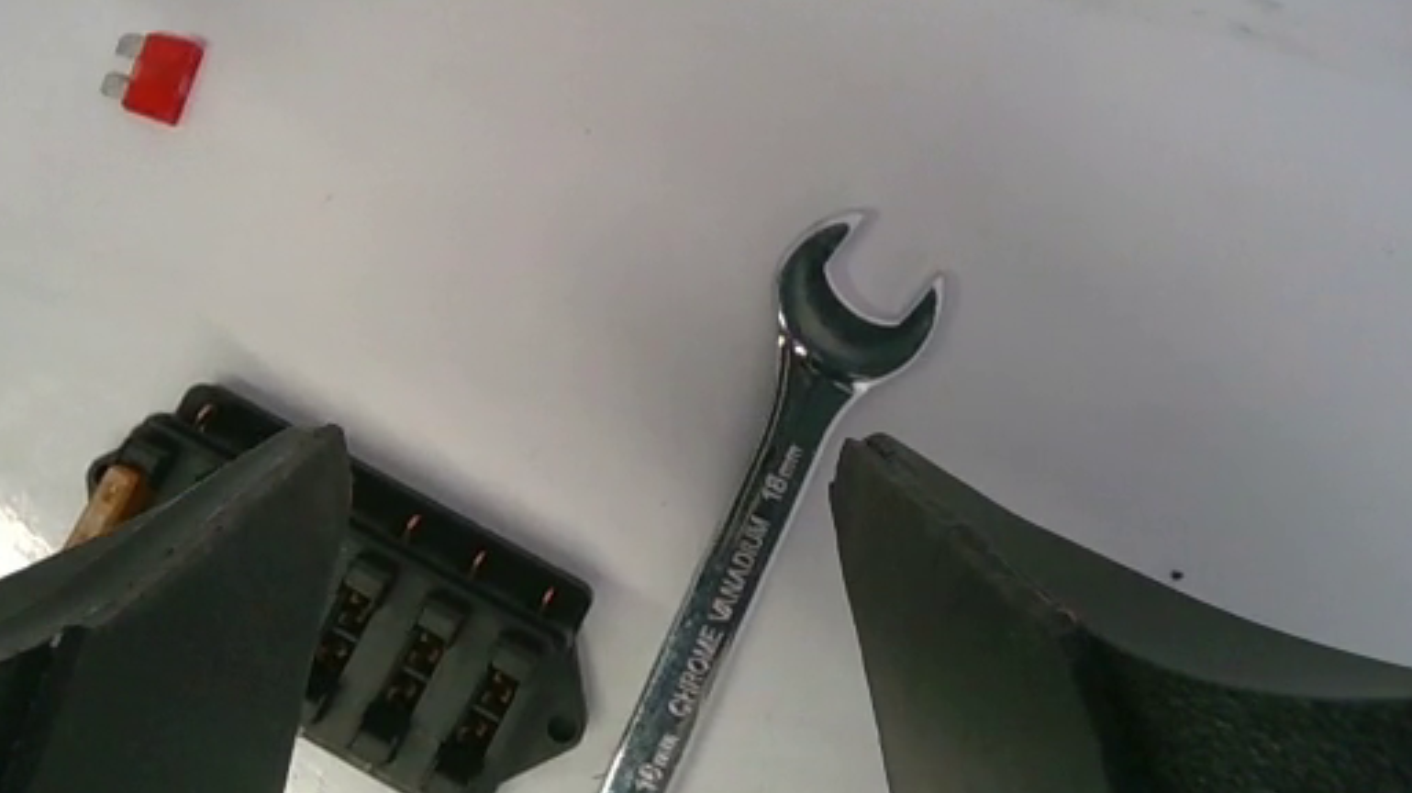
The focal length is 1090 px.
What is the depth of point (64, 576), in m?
0.090
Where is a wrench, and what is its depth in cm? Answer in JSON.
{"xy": [838, 356], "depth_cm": 22.4}
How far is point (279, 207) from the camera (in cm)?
23.6
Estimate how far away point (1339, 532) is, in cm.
21.8
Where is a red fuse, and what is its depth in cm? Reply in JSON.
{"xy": [152, 89], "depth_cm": 24.0}
